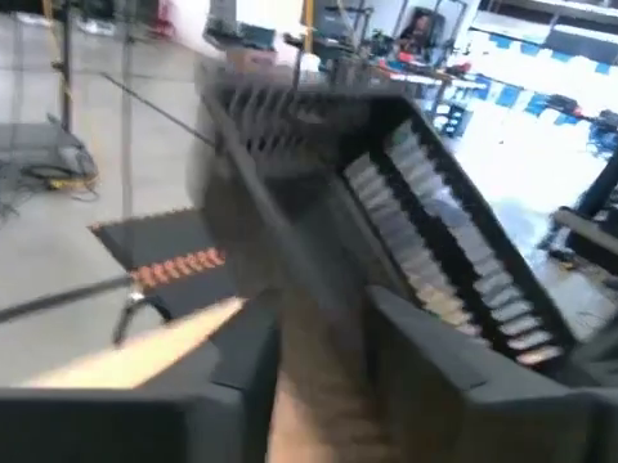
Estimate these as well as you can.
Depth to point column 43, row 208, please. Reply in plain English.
Seen from the camera, point column 43, row 208 lies at a depth of 2.053 metres.
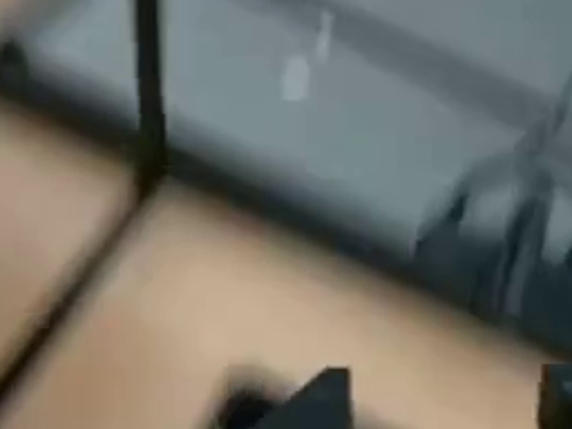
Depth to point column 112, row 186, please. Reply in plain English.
Seen from the camera, point column 112, row 186 lies at a depth of 0.332 metres.
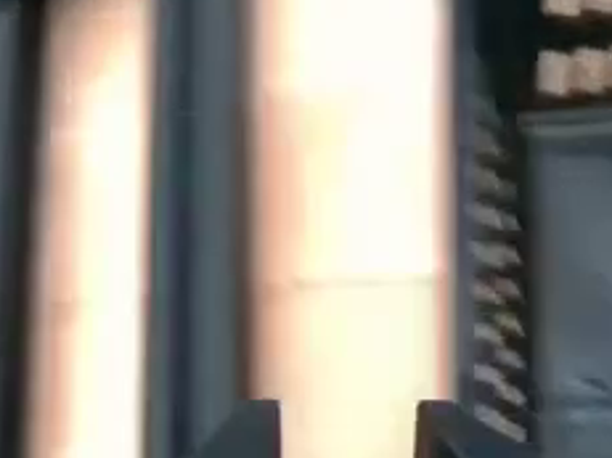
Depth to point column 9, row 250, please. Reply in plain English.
Seen from the camera, point column 9, row 250 lies at a depth of 0.188 metres.
